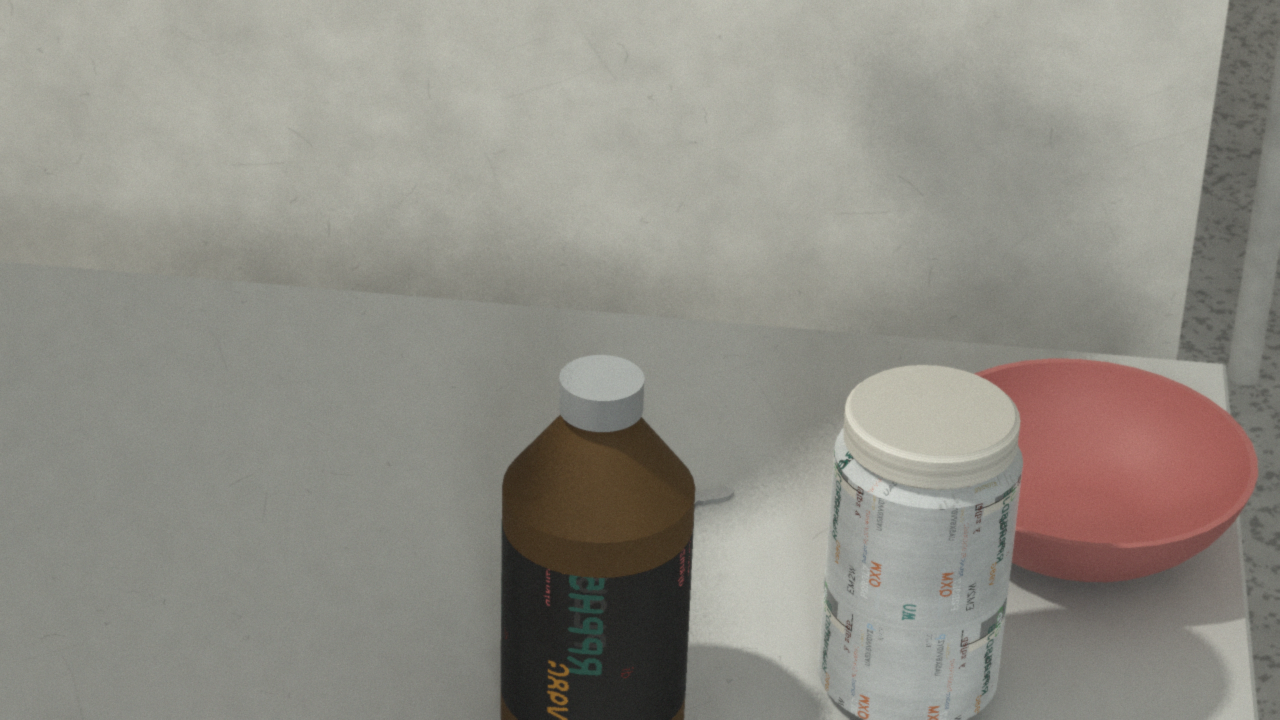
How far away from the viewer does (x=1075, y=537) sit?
1271mm

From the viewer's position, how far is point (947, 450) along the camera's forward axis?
3.615 feet

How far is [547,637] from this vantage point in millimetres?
1112

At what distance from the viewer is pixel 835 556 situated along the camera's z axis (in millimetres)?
1145

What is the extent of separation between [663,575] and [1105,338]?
68.9 cm

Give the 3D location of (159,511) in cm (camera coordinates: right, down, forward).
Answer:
(-19.8, 6.2, 127.4)

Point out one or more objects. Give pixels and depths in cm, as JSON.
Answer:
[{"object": "jar", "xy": [920, 545], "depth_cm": 111.5}, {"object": "bowl", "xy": [1120, 469], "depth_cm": 130.8}]

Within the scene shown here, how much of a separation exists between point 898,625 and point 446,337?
1.098ft

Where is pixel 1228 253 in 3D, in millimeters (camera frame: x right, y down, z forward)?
(562, -102, 2951)

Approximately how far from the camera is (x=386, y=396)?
1.352 metres

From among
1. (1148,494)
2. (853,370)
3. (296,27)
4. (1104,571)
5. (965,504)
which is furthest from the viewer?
(296,27)

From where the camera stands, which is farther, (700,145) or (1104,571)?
(700,145)

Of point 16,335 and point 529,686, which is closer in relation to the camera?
point 529,686

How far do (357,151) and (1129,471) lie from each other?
1.903 ft

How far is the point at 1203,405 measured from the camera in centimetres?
129.2

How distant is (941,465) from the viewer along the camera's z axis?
1099mm

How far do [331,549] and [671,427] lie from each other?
0.169 m

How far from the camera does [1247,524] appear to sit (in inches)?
101.27
